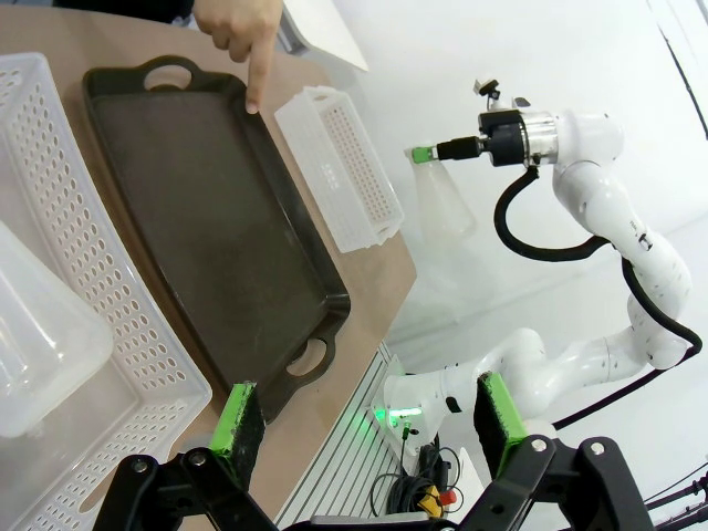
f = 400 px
Operator: From the viewpoint of this shot, is the spot at pixel x=458, y=168 under 300 centimetres away?
A) No B) Yes
Robot: B) Yes
Operator: Depth of the spot at pixel x=542, y=49 from the viewer?
A) 230.6 centimetres B) 122.5 centimetres
Robot: B) 122.5 centimetres
Operator: Does the spot at pixel x=547, y=34 or the spot at pixel x=568, y=483 sit farther from the camera?
A) the spot at pixel x=568, y=483 B) the spot at pixel x=547, y=34
Robot: B) the spot at pixel x=547, y=34
Operator: what is distance of the spot at pixel x=145, y=81 to the camera
A) 117.9 centimetres B) 38.2 centimetres C) 21.8 centimetres D) 67.1 centimetres
Robot: B) 38.2 centimetres
Operator: If I'm looking through this camera, how far away is the spot at pixel x=628, y=30?
A) 148.6 centimetres B) 104.7 centimetres
Robot: B) 104.7 centimetres
Operator: what is distance of the spot at pixel x=538, y=221 to the camera
A) 1564.0 centimetres B) 714.2 centimetres C) 148.9 centimetres D) 326.2 centimetres
Robot: C) 148.9 centimetres
Operator: Kindly provide the distance between the spot at pixel x=145, y=81 and the spot at pixel x=568, y=483.
A) 26.4 centimetres B) 50.0 centimetres
Robot: B) 50.0 centimetres
